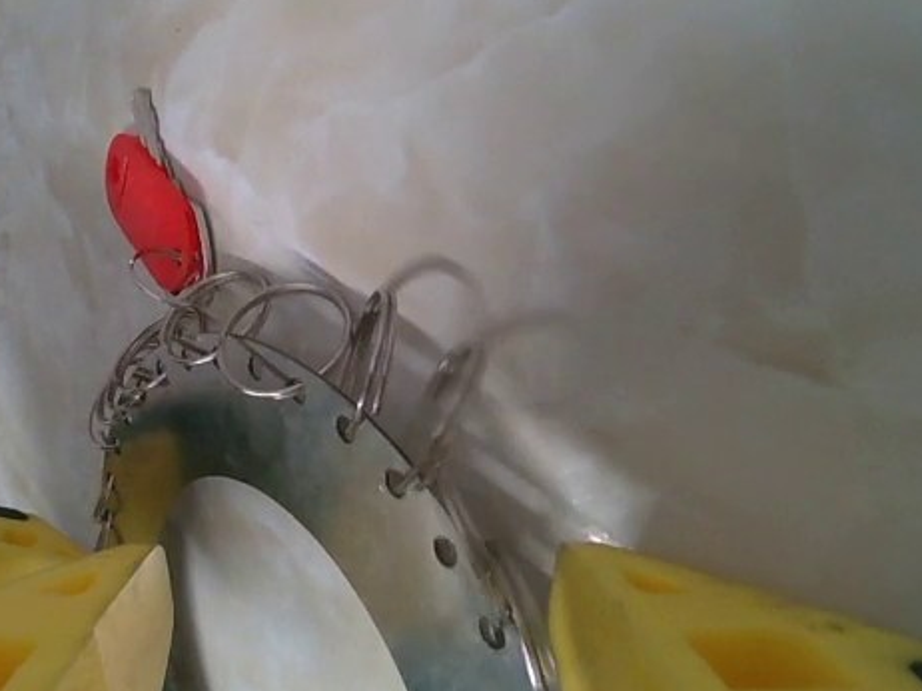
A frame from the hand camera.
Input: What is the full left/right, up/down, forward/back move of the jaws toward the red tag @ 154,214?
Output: The red tag @ 154,214 is 0.045 m left, 0.011 m up and 0.095 m forward.
